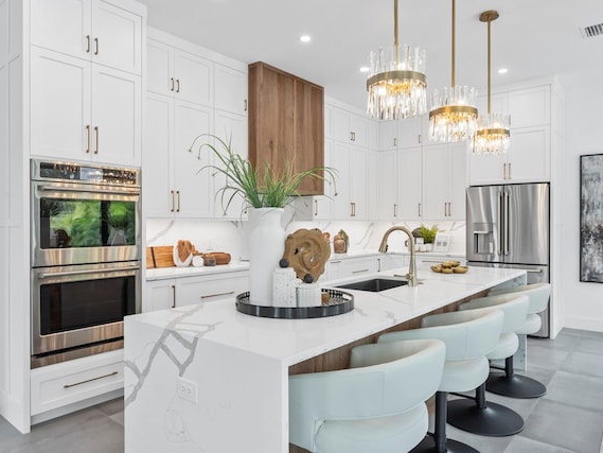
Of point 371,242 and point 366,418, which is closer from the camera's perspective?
point 366,418

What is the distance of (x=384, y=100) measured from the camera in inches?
97.5

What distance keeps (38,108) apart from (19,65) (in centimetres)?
29

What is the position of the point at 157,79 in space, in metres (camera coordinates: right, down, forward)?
(-1.24, -1.27, 3.89)

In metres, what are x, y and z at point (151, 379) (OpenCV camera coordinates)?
(-0.61, 0.62, 1.83)

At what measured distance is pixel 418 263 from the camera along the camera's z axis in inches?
232

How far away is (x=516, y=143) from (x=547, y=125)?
14.1 inches

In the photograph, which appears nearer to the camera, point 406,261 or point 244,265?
point 244,265

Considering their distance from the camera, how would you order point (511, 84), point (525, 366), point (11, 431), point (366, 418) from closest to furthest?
point (366, 418) < point (11, 431) < point (525, 366) < point (511, 84)

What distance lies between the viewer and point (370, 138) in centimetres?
659

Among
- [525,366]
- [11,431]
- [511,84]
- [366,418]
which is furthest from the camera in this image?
[511,84]

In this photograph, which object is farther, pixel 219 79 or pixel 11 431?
pixel 219 79

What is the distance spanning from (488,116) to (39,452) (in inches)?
146

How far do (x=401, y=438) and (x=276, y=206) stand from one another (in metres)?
1.12

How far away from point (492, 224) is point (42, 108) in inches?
181

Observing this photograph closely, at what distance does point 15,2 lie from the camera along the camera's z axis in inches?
115

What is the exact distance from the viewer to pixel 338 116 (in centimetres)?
595

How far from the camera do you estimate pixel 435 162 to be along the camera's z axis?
20.2 feet

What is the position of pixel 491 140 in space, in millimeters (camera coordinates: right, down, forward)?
(1436, -649, 3362)

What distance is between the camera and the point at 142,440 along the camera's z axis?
189 cm

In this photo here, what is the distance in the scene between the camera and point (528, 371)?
382 cm

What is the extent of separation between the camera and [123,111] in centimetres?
336

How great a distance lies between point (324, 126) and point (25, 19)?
11.5 feet
